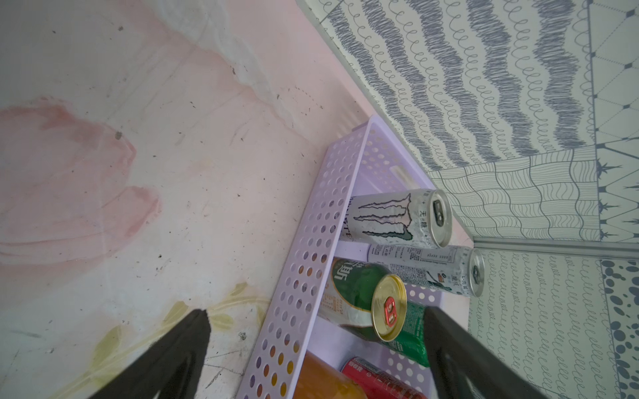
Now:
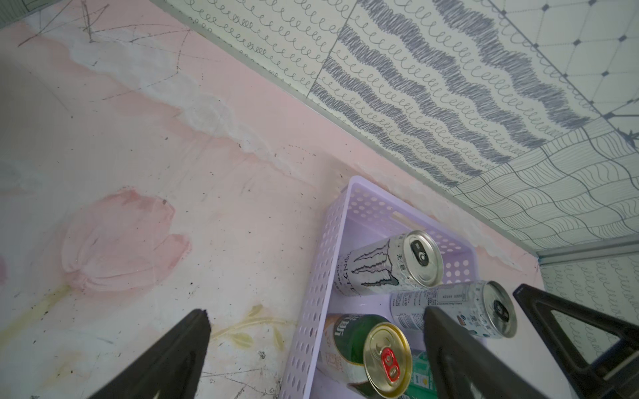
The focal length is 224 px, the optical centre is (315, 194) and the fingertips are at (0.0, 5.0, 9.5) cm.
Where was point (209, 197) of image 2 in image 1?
[187, 140]
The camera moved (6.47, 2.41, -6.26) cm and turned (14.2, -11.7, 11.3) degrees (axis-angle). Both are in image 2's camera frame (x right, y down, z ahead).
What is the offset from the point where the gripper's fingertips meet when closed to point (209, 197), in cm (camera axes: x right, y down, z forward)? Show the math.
In image 1: (187, 140)
Lens distortion: small
With the camera's turn undone = (187, 140) rotated by (-14.2, 11.7, -11.3) degrees = (241, 218)
Shift in x = 241 − 209 = 32 px
Pixels from centre = 241 − 315 = -74 px
Depth = (focal length × move right − pixels from centre × move ahead) / shift = (224 × 6.47 − (-74) × (-6.26)) / 32 = (1449.28 − 463.24) / 32 = 986.04 / 32 = 30.8 cm
Right of the camera = (x − centre x) × depth / focal length = (209 − 315) × 30.8 / 224 = -14.6 cm
Down from the camera = (y − centre y) × depth / focal length = (197 − 194) × 30.8 / 224 = 0.4 cm
From the fingertips = (right, down, depth) − fingertips = (-14.6, 0.4, 30.8) − (0.0, 5.0, 9.5) = (-14.6, -4.6, 21.3) cm
Between the fingers? no
